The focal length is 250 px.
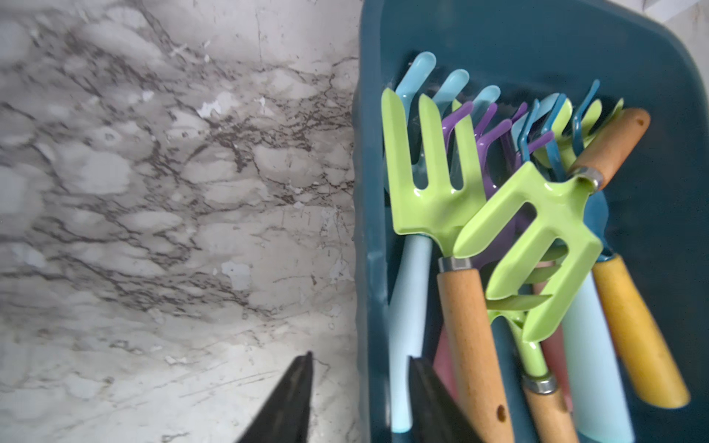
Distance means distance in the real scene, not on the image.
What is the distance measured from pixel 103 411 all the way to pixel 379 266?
0.489 ft

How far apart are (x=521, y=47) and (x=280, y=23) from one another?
0.152 m

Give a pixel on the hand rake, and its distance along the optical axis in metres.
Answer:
(567,222), 0.137 metres

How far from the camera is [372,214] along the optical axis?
0.290 feet

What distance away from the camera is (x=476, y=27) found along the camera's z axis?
0.139 m

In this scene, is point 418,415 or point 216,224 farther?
point 216,224

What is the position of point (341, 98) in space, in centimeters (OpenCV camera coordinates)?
(-1.1, -8.0, 16.6)

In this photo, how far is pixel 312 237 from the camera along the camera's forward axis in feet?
0.502

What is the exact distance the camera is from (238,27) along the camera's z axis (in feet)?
0.491

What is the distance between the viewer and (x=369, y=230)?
0.088m

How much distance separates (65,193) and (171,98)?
0.066 metres

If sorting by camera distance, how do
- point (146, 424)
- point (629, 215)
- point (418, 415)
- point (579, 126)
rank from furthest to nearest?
1. point (629, 215)
2. point (579, 126)
3. point (146, 424)
4. point (418, 415)

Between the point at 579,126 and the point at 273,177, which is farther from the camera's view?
the point at 579,126

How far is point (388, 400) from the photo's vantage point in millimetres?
84

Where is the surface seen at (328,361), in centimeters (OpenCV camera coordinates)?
(-1.8, 7.7, 14.9)

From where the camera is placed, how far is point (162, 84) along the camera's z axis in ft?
0.445

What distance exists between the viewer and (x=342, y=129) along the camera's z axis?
6.47 inches

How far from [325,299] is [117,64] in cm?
16.3
